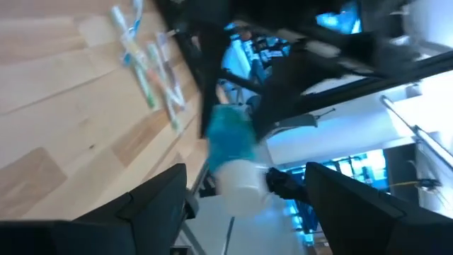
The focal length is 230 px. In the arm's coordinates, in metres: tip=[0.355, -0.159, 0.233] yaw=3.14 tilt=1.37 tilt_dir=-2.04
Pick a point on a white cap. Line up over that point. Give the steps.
White cap: at (241, 185)
Where the gripper would land: (239, 171)
Gap right in the image: about 0.000 m
Gap up in the image: about -0.007 m
Image right, in the arm's axes = (cos(yaw), sin(yaw)) = (cos(3.14), sin(3.14)) = (-1.000, 0.002)
Image up, in the arm's axes = (-sin(yaw), cos(yaw)) = (-0.002, -1.000)
Move = gap right * image right + gap up * image up = 0.000 * (-1.000, 0.002) + (-0.007) * (-0.002, -1.000) = (0.000, 0.007) m
New position = tip + move = (0.355, -0.159) + (0.000, 0.007) = (0.355, -0.152) m
Length of the move = sqrt(0.000^2 + 0.007^2) = 0.007 m
Lined up before moving (within 0.02 m)? 0.007 < 0.02, so yes
